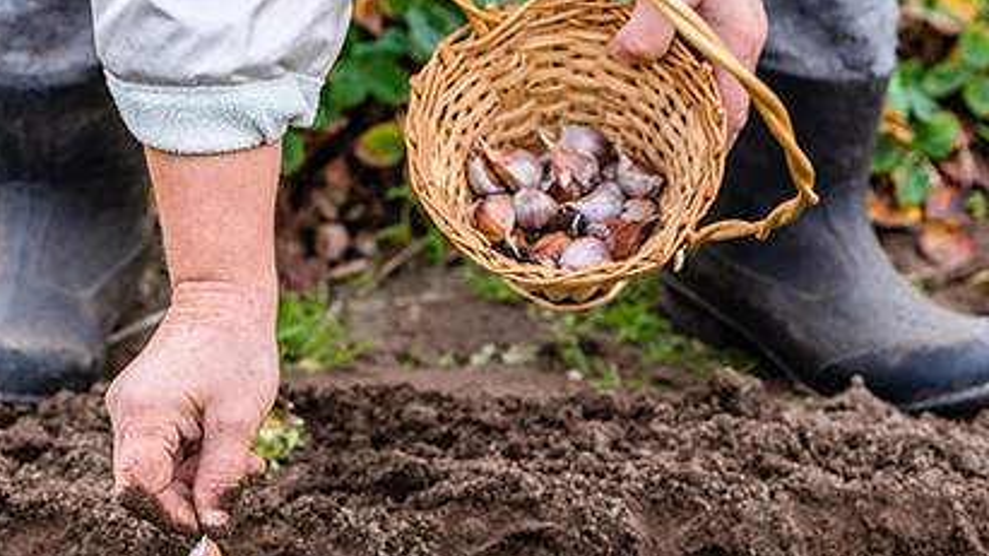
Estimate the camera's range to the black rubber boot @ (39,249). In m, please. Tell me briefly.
Looking through the camera, the black rubber boot @ (39,249) is about 1.60 m away.
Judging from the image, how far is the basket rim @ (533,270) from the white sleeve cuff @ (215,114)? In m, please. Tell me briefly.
Going straight from the basket rim @ (533,270) to the white sleeve cuff @ (215,114) covers 0.25 m.
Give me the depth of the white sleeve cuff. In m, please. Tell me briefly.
The white sleeve cuff sits 1.12 m from the camera.
